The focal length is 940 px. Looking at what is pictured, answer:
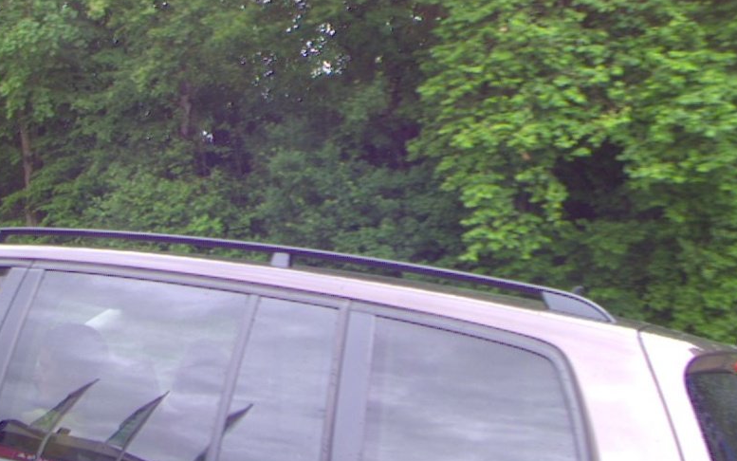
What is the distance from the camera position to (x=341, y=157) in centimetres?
1704

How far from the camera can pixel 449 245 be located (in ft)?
52.0

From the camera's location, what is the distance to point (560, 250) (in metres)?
15.1

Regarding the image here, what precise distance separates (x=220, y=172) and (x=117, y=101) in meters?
3.51

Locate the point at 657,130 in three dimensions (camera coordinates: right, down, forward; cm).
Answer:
(355, -117, 1239)

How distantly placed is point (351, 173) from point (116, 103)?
630 cm

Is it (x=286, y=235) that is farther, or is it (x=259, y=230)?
(x=259, y=230)

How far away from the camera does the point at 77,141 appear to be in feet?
72.2

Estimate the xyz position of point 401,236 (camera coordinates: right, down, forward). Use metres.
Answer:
(0.51, 0.12, 16.09)

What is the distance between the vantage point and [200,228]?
737 inches

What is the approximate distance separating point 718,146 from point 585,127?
1598mm

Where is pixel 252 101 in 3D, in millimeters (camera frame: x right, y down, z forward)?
(-2680, -2794, 21218)

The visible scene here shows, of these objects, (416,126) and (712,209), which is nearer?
(712,209)

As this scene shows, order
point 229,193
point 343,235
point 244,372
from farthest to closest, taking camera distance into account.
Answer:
point 229,193 > point 343,235 > point 244,372

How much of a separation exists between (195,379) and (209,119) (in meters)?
19.9

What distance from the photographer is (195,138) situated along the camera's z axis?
67.7ft

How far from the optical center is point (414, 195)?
16270 millimetres

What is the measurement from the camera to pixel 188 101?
20.8 metres

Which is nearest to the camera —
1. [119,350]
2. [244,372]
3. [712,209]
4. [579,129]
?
[119,350]

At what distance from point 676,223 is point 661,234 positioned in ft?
0.92

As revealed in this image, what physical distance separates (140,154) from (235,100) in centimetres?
403

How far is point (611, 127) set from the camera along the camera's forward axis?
1198 cm

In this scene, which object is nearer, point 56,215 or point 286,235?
point 286,235
